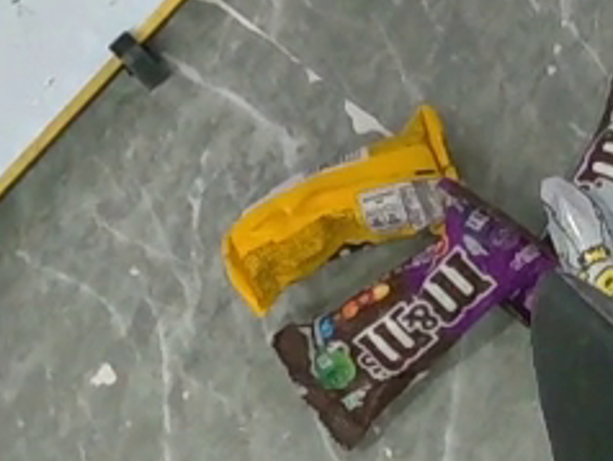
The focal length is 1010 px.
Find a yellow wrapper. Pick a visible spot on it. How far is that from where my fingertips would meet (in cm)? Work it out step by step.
Where the fingertips would meet: at (299, 296), depth: about 14.9 cm
Yellow wrapper: at (377, 194), depth: about 43.6 cm
Ahead = object depth - fingertip depth = 43.6 - 14.9 = 28.7 cm
Right of the fingertips: about 3.6 cm
Down from the fingertips: about -0.8 cm
Distance = sqrt(ahead^2 + right^2 + down^2) = sqrt(28.7^2 + 3.6^2 + (-0.8)^2) = 28.9 cm
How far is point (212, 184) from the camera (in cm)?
50.9
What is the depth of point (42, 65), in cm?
52.2
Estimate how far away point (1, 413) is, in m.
0.513
